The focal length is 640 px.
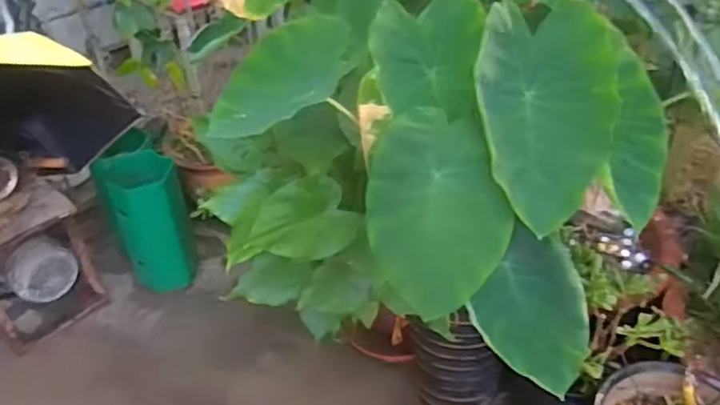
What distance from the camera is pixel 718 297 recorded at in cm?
135.6

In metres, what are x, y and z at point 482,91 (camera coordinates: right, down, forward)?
(0.151, -0.137, 0.784)

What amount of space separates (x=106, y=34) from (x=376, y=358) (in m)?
1.287

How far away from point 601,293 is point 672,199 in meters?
0.731

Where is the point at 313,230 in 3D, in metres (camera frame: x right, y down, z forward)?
(-0.084, 0.050, 1.147)

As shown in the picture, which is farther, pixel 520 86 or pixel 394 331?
pixel 394 331

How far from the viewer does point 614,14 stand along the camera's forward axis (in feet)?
4.781

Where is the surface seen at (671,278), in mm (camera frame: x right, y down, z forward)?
(694, 168, 1416)

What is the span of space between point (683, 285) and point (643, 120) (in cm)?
63.9

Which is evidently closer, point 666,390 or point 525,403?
point 666,390

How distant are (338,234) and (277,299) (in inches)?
8.79

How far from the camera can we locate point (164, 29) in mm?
2018

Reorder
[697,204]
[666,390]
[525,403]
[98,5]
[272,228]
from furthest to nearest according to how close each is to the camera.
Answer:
[98,5], [697,204], [525,403], [666,390], [272,228]

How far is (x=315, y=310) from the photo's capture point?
4.228ft

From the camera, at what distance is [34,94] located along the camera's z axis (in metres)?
1.725

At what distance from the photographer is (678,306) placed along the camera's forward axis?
1.369 m

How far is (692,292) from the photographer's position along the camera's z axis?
4.489 feet

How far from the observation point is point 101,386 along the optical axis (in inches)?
63.74

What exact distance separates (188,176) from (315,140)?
0.997 m

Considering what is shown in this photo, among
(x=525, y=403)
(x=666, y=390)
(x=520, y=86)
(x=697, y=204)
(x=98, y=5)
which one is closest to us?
(x=520, y=86)

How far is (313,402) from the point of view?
170.2cm

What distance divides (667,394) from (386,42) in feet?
2.857

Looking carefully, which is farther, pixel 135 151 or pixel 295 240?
pixel 135 151
